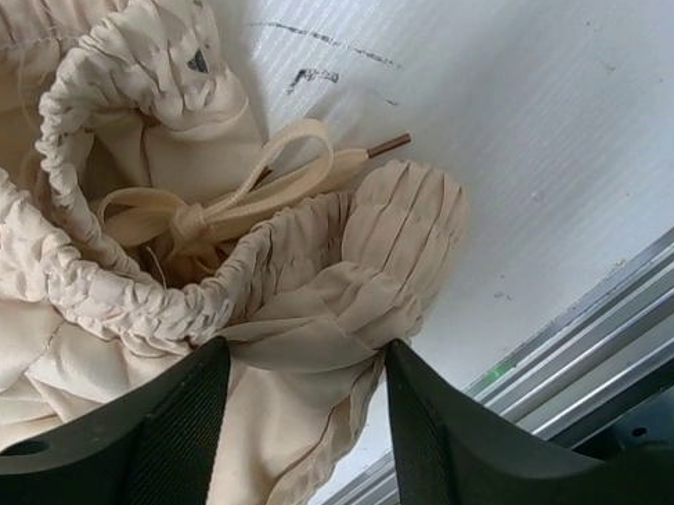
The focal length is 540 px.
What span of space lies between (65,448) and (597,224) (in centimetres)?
17.0

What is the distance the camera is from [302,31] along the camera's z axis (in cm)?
14.8

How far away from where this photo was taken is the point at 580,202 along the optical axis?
0.178m

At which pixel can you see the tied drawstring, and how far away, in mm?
[259,186], 162 mm

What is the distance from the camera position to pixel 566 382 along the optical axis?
0.749 feet

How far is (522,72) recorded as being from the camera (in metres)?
0.155

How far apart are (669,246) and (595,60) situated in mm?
76

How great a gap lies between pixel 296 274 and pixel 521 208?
0.257 feet

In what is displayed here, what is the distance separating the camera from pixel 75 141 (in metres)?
0.136

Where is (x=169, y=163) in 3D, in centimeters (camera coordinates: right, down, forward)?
(-4.8, -2.5, 15.6)

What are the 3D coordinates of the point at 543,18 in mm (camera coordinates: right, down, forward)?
(54, -62, 147)

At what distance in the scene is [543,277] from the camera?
0.194 m

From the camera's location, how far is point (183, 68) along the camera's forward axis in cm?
13.3

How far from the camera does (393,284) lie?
0.142m

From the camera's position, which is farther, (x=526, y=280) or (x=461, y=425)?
(x=526, y=280)

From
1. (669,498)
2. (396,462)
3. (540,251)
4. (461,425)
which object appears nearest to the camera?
(669,498)

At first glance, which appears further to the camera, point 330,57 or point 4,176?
point 330,57

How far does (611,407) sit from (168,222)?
0.199 metres

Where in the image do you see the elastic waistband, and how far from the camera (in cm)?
(67, 228), 13.1 cm
